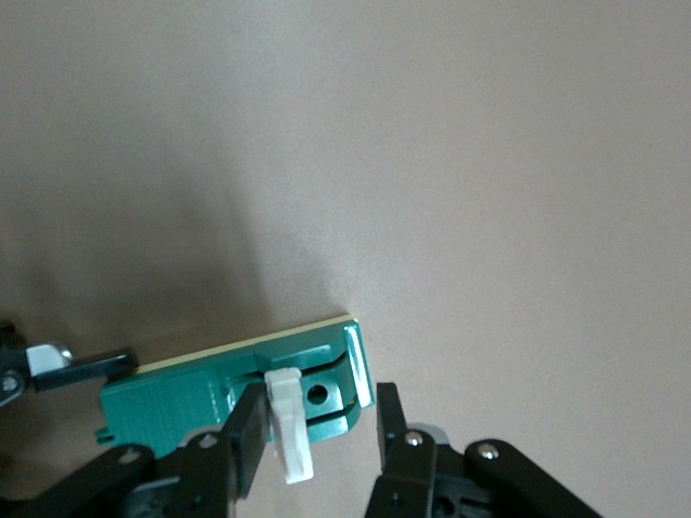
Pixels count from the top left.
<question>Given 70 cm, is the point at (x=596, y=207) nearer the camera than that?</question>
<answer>yes</answer>
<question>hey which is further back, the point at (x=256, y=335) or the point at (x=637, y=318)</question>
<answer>the point at (x=637, y=318)</answer>
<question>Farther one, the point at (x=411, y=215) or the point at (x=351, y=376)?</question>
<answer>the point at (x=411, y=215)</answer>
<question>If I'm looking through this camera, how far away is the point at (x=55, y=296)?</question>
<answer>20 cm</answer>
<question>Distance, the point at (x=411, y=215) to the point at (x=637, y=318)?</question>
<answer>17 cm</answer>
